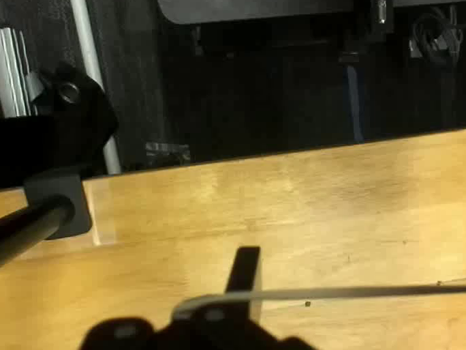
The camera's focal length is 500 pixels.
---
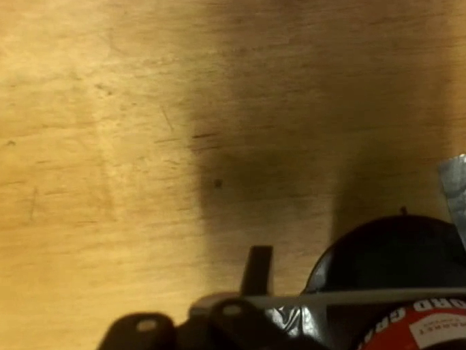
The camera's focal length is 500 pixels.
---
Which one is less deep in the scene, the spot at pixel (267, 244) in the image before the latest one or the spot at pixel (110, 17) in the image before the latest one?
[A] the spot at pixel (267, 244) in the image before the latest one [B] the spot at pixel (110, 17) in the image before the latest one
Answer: A
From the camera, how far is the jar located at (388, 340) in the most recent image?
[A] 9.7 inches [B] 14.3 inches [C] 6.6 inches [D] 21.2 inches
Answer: C
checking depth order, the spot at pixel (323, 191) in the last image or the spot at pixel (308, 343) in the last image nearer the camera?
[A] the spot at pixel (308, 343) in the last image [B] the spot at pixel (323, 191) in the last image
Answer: A
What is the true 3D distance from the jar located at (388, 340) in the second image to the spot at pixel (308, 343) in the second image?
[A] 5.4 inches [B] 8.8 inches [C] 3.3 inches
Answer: C
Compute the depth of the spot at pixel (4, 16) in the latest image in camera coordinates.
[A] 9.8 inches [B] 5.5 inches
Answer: A
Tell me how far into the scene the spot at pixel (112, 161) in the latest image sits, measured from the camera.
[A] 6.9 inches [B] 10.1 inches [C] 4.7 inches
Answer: B
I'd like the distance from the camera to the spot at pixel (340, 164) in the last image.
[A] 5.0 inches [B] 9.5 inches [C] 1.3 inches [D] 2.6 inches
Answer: B
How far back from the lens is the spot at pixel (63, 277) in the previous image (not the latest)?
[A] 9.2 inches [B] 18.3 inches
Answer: B
